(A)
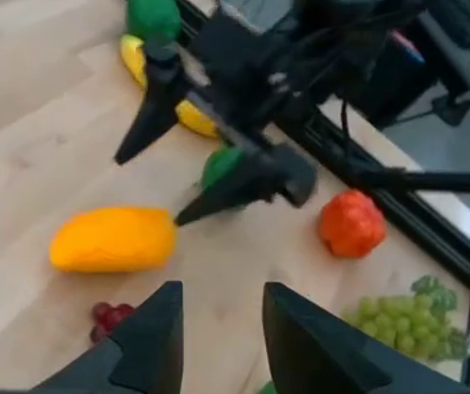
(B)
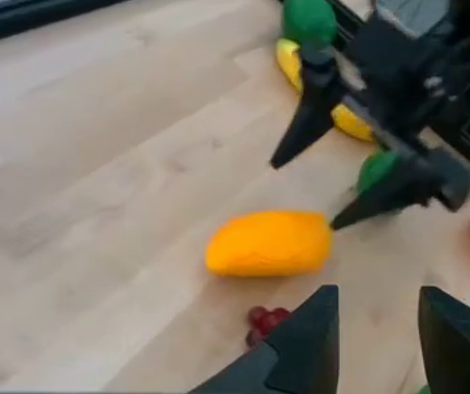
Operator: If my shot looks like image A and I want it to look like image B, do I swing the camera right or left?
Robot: left
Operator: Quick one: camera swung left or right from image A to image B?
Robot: left
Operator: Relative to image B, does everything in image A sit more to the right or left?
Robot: left
